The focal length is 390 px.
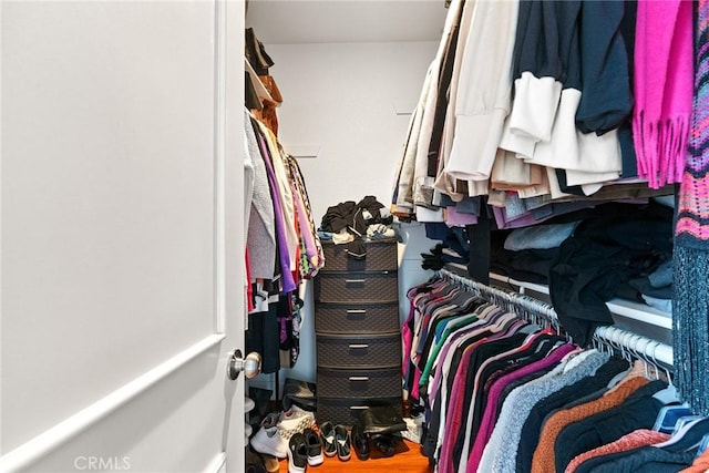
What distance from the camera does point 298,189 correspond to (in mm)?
1753

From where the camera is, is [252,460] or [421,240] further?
[421,240]

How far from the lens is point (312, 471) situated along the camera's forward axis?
5.86ft

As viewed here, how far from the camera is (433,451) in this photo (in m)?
1.27

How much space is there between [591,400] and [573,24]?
606 millimetres

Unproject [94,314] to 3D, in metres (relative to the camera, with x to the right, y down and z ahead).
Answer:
(-0.26, 0.08, 0.39)

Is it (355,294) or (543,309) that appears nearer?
(543,309)

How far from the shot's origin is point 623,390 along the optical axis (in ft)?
2.20

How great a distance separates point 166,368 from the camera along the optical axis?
0.51 m

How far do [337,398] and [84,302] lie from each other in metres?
1.97

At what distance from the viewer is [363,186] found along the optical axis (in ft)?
8.38

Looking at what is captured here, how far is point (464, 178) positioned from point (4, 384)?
68 cm

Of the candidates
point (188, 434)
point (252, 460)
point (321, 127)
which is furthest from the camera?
point (321, 127)

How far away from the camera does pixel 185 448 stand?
564 millimetres

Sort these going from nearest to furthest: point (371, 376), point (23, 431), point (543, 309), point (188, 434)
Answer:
1. point (23, 431)
2. point (188, 434)
3. point (543, 309)
4. point (371, 376)

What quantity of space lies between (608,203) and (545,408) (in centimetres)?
48

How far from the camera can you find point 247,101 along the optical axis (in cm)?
125

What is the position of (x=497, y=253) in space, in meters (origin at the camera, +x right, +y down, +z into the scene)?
(0.47, 0.05, 1.28)

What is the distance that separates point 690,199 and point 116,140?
0.71 metres

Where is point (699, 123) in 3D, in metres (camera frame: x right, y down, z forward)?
(0.45, -0.15, 0.51)

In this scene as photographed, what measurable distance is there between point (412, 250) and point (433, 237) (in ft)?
3.20

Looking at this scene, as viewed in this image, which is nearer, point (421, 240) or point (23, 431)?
point (23, 431)

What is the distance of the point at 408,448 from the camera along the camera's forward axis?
76.2 inches
